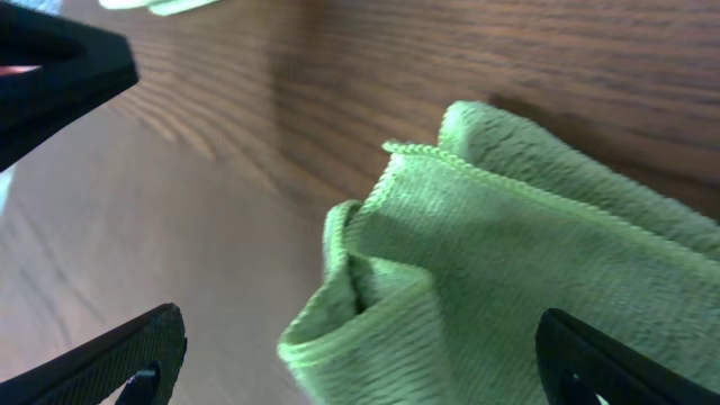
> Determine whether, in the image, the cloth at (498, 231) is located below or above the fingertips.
The cloth at (498, 231) appears above the fingertips in the image.
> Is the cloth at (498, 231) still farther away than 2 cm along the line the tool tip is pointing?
Yes.
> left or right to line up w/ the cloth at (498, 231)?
That's right.
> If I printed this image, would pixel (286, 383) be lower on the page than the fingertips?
Yes.
